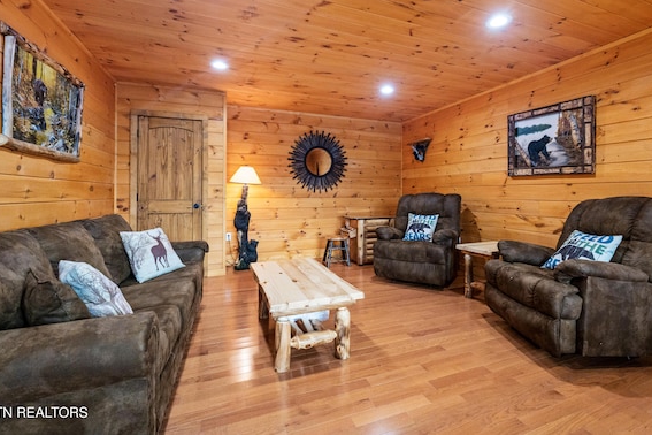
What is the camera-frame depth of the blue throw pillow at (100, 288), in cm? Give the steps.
Edge pixels: (59, 261), (133, 312)
Actual span across the line of sight ≈ 41.2 cm
Span in the image = √((133 - 59)² + (312 - 261)²) = 90 px
Focal length ≈ 320 px
Depth = focal length · actual span / span in the image = 320 · 41.2 / 90 = 146.5 cm
